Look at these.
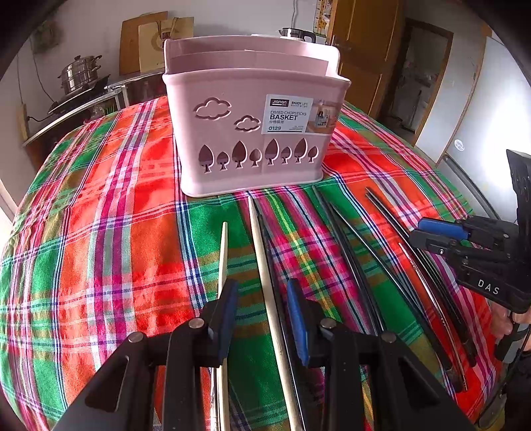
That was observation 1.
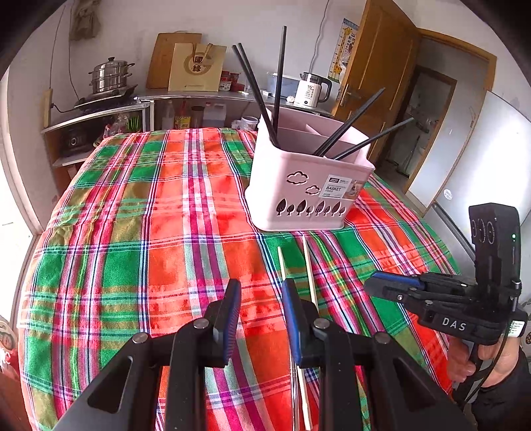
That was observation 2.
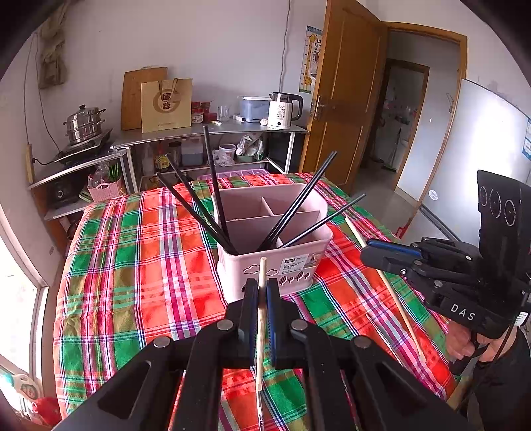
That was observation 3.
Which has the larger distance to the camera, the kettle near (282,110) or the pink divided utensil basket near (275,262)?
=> The kettle
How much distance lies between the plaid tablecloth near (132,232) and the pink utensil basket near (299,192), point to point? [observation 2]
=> Roughly 20.6 cm
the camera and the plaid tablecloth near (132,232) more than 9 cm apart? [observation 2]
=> Yes
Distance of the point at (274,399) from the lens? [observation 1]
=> Roughly 8.9 cm
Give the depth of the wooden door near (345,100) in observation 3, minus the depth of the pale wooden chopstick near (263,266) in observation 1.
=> 107.3 cm
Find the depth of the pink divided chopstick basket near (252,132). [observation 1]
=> Roughly 14.6 cm
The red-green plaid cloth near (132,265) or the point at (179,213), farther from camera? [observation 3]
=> The point at (179,213)
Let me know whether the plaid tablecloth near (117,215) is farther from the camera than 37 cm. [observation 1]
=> No
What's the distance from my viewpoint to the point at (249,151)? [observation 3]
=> Roughly 149.5 cm
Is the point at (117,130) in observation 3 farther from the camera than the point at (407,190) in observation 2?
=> No
